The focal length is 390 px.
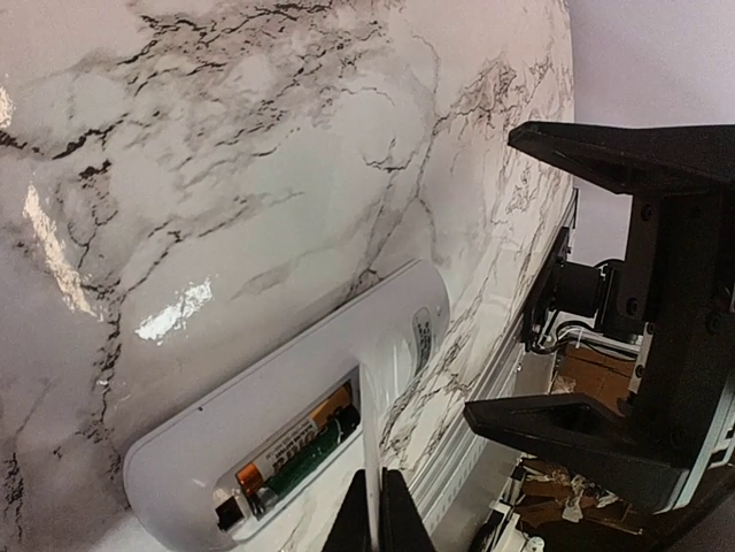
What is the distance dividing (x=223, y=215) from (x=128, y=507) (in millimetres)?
81

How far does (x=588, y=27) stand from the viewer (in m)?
0.399

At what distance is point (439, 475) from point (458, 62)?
278 mm

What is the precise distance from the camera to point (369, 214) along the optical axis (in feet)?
0.443

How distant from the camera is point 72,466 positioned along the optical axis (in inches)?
2.49

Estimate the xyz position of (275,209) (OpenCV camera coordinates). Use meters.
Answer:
(-0.027, -0.020, 0.101)

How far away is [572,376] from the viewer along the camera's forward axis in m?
2.043

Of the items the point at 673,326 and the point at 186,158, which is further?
the point at 673,326

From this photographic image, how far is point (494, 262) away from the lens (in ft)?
0.858

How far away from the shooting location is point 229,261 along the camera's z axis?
3.64 inches

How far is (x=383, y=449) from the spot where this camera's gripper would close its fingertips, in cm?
9.7

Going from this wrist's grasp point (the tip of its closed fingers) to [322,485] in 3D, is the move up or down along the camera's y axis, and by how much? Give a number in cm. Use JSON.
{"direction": "down", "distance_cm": 3.1}

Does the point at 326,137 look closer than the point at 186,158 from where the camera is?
No

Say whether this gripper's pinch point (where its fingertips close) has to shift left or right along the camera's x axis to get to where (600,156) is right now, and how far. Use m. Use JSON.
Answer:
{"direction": "right", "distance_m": 0.064}

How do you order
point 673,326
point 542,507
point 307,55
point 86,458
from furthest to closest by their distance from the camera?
1. point 542,507
2. point 673,326
3. point 307,55
4. point 86,458

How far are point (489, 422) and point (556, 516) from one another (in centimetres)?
401.0

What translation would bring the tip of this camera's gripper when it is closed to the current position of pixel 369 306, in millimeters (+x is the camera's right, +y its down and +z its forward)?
(-3, -46, 33)

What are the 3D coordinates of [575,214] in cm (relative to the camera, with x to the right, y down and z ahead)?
(34.0, -11.8, 58.9)

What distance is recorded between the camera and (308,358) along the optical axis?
106 millimetres

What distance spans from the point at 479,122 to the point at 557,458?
0.172 metres

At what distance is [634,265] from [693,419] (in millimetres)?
68

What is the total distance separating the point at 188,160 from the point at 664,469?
160 millimetres

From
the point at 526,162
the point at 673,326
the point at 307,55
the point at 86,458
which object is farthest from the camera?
the point at 526,162

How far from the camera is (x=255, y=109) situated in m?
0.087

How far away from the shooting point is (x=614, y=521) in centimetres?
275.6

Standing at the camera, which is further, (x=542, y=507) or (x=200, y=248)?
(x=542, y=507)

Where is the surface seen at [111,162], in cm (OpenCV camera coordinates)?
(-5.2, -2.4, 6.2)
